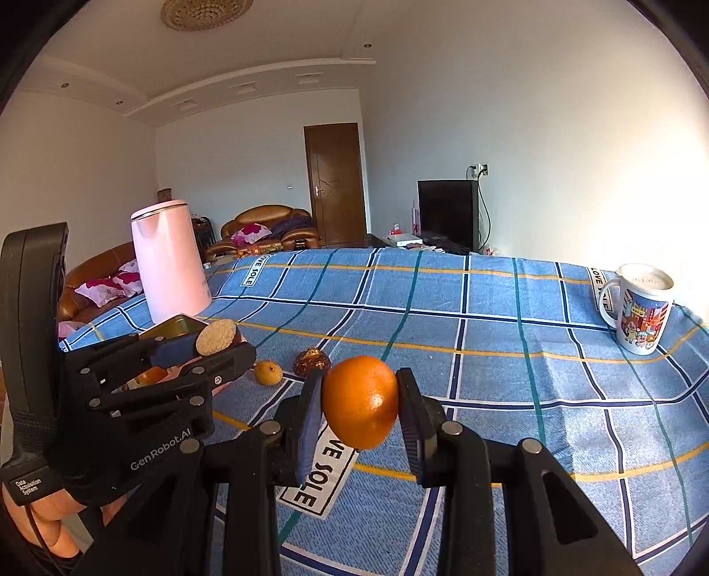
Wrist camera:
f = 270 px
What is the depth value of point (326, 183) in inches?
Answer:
Approximately 161 inches.
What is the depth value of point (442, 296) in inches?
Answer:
Approximately 15 inches.
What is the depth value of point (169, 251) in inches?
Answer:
Approximately 15 inches.
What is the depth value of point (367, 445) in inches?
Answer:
Approximately 4 inches.
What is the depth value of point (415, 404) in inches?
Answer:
Approximately 4 inches.
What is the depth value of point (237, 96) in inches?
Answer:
Approximately 117 inches.
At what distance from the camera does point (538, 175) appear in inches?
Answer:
Approximately 40 inches.
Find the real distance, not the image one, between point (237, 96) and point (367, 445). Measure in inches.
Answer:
Approximately 187 inches.
